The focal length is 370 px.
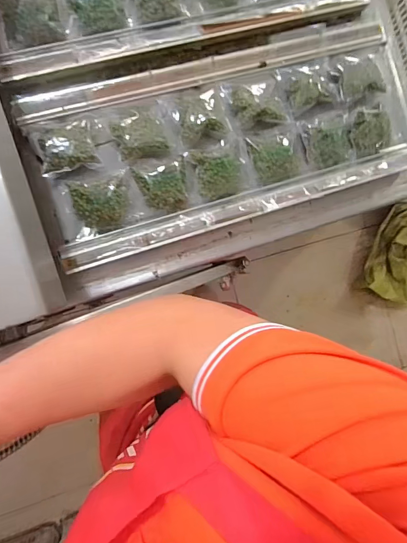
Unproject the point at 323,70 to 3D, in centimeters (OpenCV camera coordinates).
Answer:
(19.8, -33.0, 60.7)

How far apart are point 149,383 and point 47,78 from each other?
1.722ft

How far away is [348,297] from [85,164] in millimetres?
1296

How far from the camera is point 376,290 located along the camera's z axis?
4.739 feet

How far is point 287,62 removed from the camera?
1.989ft

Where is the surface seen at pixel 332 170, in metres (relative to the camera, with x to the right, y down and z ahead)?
(0.213, -0.166, 0.609)

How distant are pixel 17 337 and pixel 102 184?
237 millimetres

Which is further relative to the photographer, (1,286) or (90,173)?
(90,173)

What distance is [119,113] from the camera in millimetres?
552

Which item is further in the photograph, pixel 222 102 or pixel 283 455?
pixel 222 102

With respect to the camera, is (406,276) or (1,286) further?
(406,276)

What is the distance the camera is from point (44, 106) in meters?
0.527

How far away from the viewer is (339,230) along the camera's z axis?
149.7 centimetres

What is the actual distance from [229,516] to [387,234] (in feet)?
4.845

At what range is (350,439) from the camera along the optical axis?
186mm

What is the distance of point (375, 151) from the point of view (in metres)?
0.617

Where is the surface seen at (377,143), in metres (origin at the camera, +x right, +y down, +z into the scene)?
(0.288, -0.212, 0.613)

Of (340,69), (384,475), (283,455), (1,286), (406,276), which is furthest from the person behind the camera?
(406,276)

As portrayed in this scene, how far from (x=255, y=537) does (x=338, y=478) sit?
5.2cm

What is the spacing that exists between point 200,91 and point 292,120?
0.505ft

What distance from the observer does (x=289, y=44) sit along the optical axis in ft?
1.934

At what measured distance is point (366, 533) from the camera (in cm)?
15.5

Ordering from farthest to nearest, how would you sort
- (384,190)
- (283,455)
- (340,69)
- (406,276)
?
(406,276)
(384,190)
(340,69)
(283,455)
